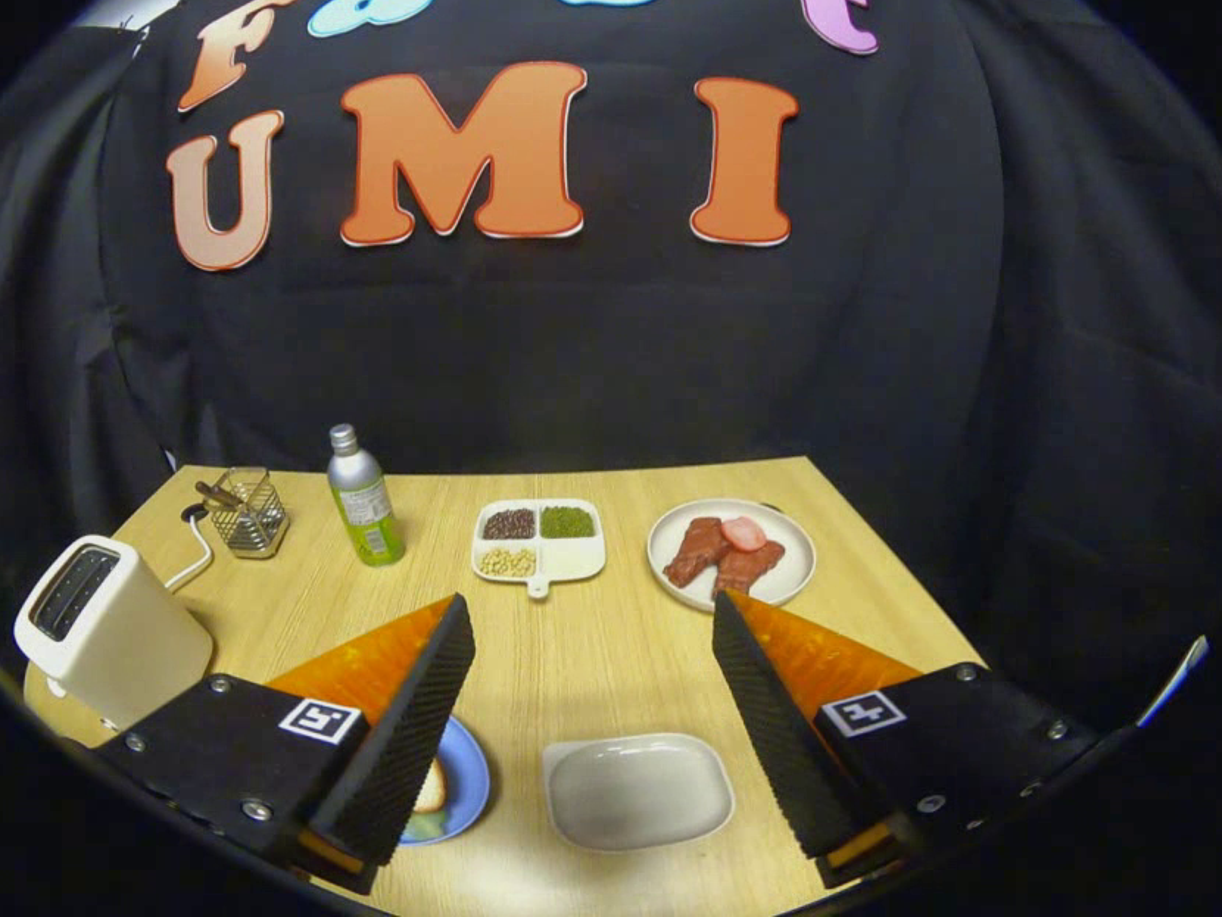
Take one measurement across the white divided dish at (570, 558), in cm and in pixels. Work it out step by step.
True size ≈ 16.2 cm
Edges: (471, 549), (604, 549)
Size in pixels = 604 - 471 = 133 px
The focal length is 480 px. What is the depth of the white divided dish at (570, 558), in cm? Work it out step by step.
Depth = focal length * true size / size in pixels = 480 * 16.2 / 133 = 58.5 cm
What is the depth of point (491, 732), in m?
0.320
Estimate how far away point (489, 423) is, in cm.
79.7
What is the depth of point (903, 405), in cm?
77.8
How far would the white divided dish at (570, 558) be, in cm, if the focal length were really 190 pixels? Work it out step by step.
Depth = focal length * true size / size in pixels = 190 * 16.2 / 133 = 23.1 cm
